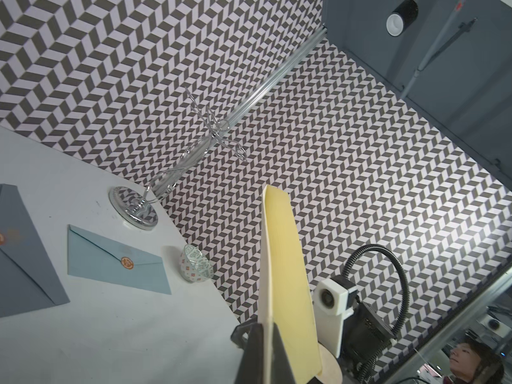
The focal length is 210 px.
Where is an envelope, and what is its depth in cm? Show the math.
Pixel: (105, 260)
Edge pixels: (68, 249), (164, 268)
Size in the image = √((164 − 68)² + (268 − 249)²) = 98 px
Physical size ≈ 21.2 cm
Depth = focal length × physical size ÷ size in the image = 210 × 21.2 ÷ 98 = 45.4 cm
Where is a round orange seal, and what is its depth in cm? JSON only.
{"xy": [126, 261], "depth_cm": 45.9}
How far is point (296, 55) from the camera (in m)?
0.888
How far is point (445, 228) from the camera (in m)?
0.691
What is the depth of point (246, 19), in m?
0.659
